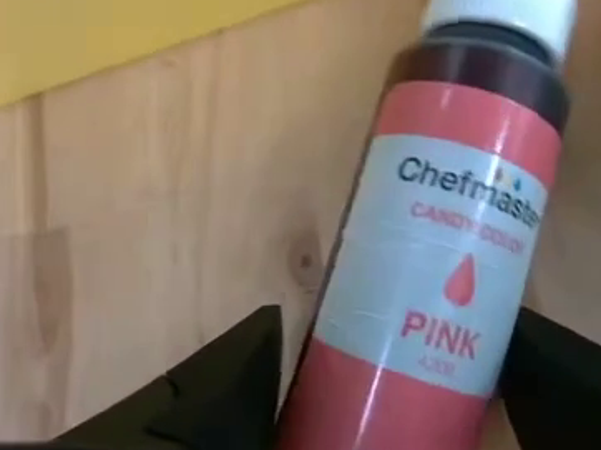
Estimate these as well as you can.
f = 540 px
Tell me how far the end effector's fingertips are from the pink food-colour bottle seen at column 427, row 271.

0.032 metres

